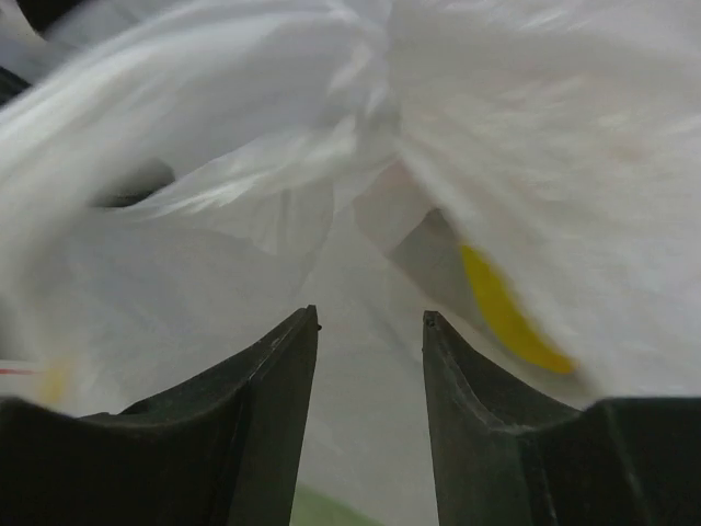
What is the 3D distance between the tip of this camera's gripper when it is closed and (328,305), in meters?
0.18

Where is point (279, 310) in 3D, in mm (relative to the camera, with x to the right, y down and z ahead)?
(-44, 30, 305)

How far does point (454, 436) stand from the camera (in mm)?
78

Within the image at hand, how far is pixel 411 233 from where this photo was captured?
300mm

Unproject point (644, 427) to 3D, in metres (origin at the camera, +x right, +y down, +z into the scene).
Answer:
(0.020, 0.011, 0.031)

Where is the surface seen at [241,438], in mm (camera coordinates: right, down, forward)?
(-17, 27, 75)

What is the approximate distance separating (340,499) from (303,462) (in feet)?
0.11

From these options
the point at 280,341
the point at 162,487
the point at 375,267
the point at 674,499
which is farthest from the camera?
the point at 375,267

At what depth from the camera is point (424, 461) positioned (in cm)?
26.1

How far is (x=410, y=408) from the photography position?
0.896 ft

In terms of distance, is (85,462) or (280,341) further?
(280,341)

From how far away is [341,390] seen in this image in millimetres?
303

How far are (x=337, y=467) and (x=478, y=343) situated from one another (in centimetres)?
11.7

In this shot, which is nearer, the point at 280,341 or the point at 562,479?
the point at 562,479

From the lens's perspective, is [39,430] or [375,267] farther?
[375,267]

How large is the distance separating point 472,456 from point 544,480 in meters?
0.02

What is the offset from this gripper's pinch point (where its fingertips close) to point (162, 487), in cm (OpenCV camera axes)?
(-2.7, 0.7, -9.4)

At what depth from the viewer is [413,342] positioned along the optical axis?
282mm

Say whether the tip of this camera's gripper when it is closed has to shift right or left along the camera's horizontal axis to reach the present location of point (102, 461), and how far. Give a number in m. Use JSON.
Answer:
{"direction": "left", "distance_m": 0.028}

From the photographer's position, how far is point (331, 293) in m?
0.33

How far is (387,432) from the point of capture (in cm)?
27.8

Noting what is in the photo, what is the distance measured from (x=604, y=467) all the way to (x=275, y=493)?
0.08 metres

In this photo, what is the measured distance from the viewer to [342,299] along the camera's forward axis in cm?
32.0

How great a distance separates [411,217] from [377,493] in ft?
0.54

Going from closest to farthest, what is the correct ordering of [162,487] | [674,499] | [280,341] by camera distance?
[674,499] → [162,487] → [280,341]

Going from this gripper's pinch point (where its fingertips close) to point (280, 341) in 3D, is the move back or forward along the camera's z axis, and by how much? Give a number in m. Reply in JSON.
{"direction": "back", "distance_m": 0.035}

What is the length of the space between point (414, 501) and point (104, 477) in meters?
0.25
